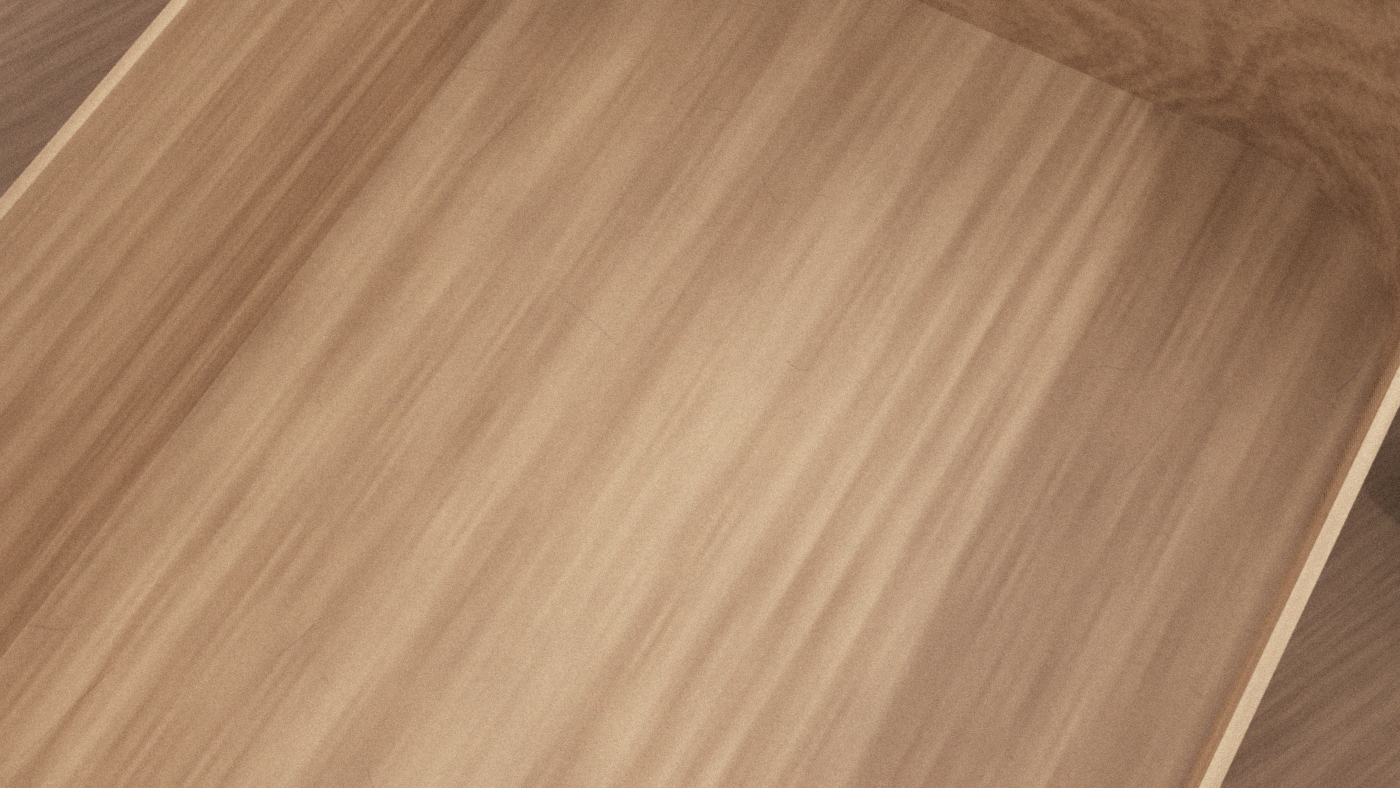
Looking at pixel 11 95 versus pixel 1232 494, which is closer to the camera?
pixel 1232 494

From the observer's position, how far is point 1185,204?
1.388 ft

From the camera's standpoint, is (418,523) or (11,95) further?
(11,95)

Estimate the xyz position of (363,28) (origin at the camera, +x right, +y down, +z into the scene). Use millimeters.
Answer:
(-55, -60, 393)

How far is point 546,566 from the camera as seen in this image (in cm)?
38.5

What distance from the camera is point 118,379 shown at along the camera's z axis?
36.9 cm

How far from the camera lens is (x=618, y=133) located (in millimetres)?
429

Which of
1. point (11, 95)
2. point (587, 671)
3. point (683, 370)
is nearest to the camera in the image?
point (587, 671)

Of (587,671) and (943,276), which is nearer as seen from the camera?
(587,671)

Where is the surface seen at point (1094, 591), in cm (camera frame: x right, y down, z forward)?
(6.4, 3.2, 38.5)

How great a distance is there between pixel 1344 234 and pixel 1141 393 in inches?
2.00

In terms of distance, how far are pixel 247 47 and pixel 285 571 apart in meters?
0.084

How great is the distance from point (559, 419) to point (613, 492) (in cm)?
1.7

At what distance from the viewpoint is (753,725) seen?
372 millimetres

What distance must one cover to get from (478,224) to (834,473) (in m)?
0.078

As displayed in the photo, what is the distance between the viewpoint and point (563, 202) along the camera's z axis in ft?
1.381

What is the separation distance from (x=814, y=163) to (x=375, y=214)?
7.8 centimetres

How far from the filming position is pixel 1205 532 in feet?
1.281

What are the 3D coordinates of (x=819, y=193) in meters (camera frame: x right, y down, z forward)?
(0.021, -0.035, 0.423)

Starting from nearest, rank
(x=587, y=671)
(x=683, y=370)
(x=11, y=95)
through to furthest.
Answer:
(x=587, y=671), (x=683, y=370), (x=11, y=95)

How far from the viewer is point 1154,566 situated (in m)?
0.387

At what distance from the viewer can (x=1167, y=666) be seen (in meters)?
0.378

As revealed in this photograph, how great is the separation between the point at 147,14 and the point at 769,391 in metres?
0.140
